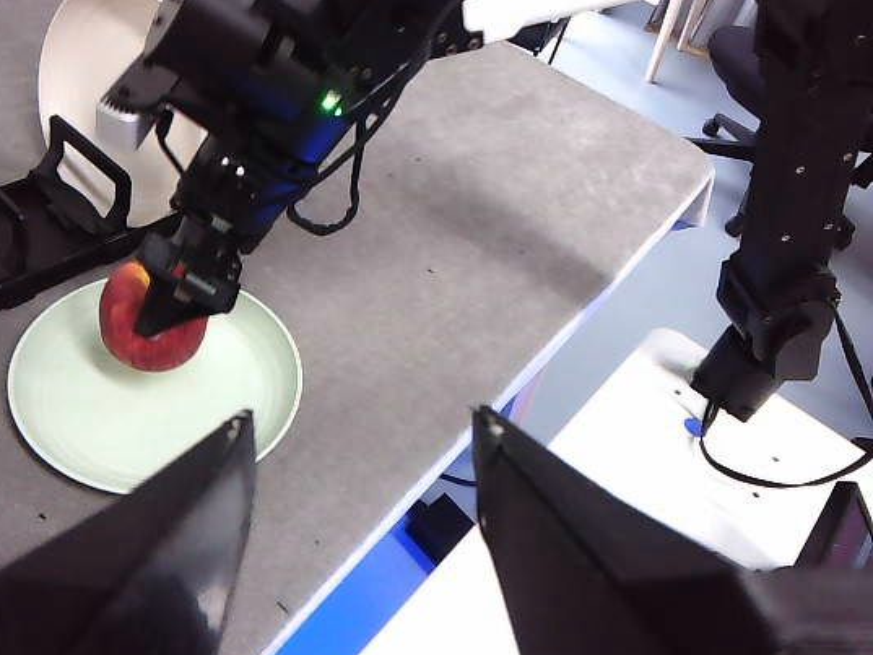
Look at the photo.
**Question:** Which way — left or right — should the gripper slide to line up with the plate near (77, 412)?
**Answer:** Left.

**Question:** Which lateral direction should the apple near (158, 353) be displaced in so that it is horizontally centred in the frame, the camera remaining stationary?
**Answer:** Right.

